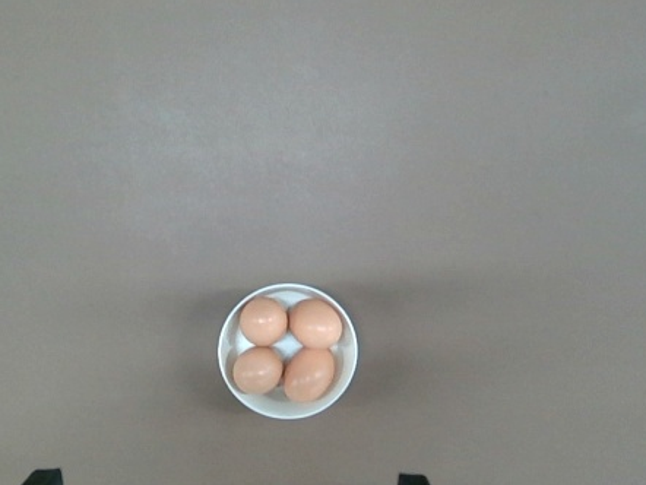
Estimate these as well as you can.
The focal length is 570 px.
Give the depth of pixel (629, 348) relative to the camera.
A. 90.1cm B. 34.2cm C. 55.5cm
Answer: C
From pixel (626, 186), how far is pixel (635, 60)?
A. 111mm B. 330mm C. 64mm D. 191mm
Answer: A
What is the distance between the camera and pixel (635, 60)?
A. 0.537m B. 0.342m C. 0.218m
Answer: A
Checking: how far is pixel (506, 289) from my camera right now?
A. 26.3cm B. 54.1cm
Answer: B
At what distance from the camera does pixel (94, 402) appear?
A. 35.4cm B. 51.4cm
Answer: B
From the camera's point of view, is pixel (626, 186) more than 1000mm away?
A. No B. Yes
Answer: A
